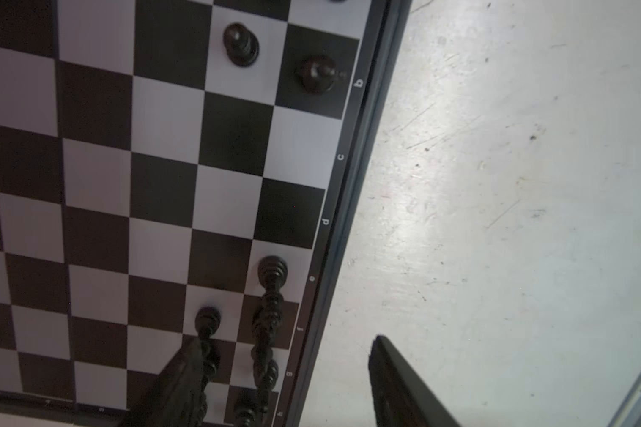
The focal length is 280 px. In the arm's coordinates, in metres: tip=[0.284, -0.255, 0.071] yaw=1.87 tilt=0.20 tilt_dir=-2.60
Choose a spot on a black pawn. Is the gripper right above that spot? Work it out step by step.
Black pawn: pixel (208, 318)
Spot straight below the gripper: (284, 287)
Error right in the picture ~ -0.037 m
Error up in the picture ~ -0.014 m
Picture right, in the arm's axes = (cos(yaw), sin(yaw)) = (cos(1.87), sin(1.87)) = (-0.295, 0.956)
Picture up, in the arm's axes = (-sin(yaw), cos(yaw)) = (-0.956, -0.295)
Move = error right * picture right + error up * picture up = -0.037 * (-0.295, 0.956) + (-0.014) * (-0.956, -0.295) = (0.024, -0.031) m
New position = tip + move = (0.284, -0.255) + (0.024, -0.031) = (0.308, -0.286) m
Distance to move = sqrt(0.024**2 + (-0.031)**2) = 0.039 m
Lined up (within 0.02 m)? 0.039 >= 0.02, so no
